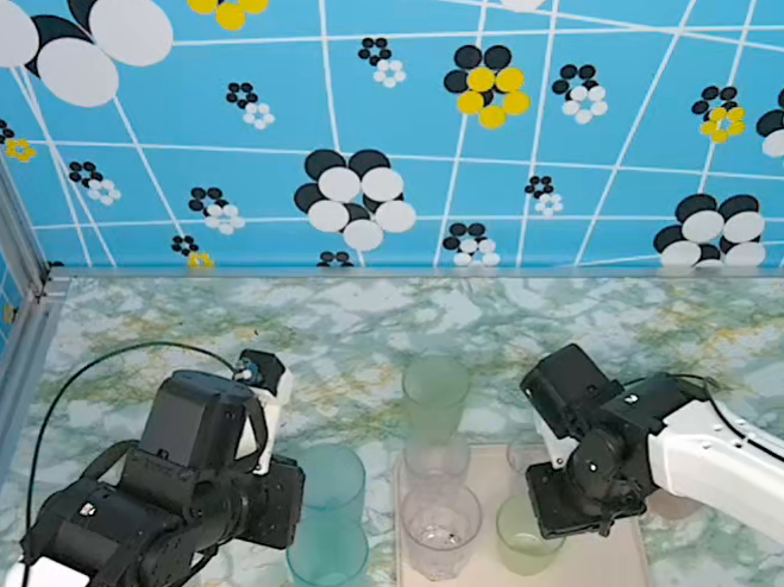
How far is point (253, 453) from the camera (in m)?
0.62
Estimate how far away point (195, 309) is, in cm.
119.4
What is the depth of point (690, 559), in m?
0.96
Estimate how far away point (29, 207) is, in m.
1.18
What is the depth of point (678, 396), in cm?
65.4
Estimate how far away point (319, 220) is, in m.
1.20
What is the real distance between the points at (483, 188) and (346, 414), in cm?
35.7
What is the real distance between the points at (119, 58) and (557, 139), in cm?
53.9
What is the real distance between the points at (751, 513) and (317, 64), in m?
0.71
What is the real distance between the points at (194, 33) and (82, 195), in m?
0.30
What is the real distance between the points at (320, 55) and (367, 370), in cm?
38.9
